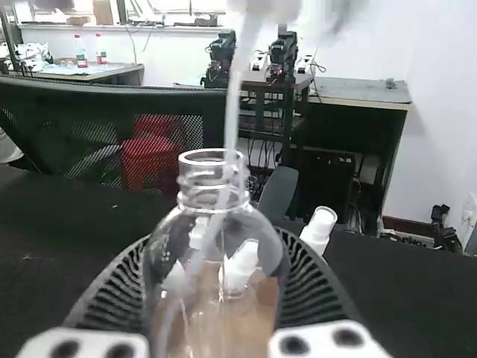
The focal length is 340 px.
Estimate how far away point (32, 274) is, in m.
0.41
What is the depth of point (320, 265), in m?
0.10
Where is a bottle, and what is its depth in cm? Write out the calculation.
Position in the image: (220, 316)
Edges: (144, 253), (287, 253)
Size in pixels = 287 − 144 = 143 px
Real size ≈ 4.6 cm
Depth = focal length × real size ÷ size in pixels = 340 × 4.6 ÷ 143 = 10.9 cm
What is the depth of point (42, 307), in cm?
35.9
